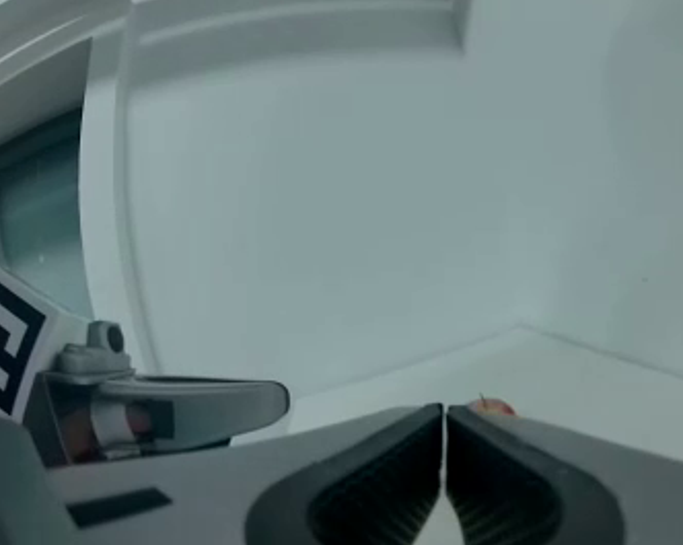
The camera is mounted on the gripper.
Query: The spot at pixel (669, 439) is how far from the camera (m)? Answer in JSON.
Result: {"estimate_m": 0.208}
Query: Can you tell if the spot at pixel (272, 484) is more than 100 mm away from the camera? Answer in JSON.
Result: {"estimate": false}
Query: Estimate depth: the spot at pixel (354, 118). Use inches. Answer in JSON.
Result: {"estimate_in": 29.0}
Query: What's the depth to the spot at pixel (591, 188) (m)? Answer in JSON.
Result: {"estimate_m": 0.402}
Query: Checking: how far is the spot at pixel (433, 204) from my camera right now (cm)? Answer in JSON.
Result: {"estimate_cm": 74.4}
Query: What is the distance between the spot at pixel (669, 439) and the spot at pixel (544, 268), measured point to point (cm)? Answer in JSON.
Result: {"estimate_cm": 44.7}
